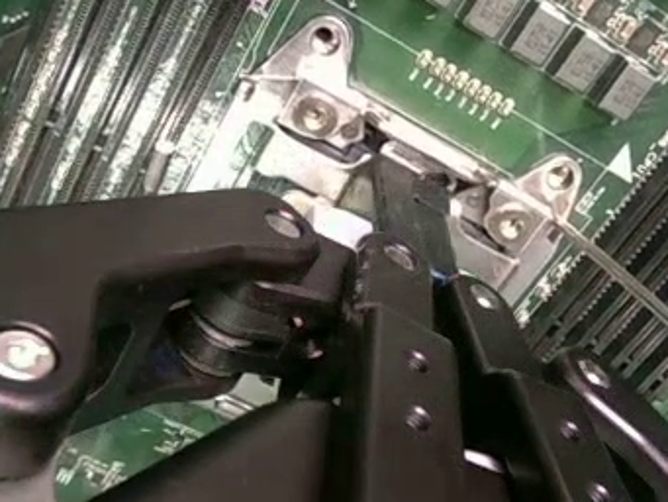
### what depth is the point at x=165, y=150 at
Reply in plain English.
I'd estimate 6.2 in.

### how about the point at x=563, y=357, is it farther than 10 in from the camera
No

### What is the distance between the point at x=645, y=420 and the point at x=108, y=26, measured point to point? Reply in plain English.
Straight line: 4.5 in.

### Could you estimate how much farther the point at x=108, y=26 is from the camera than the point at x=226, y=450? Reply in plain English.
The gap is 2.7 in.

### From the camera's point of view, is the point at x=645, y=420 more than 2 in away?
Yes

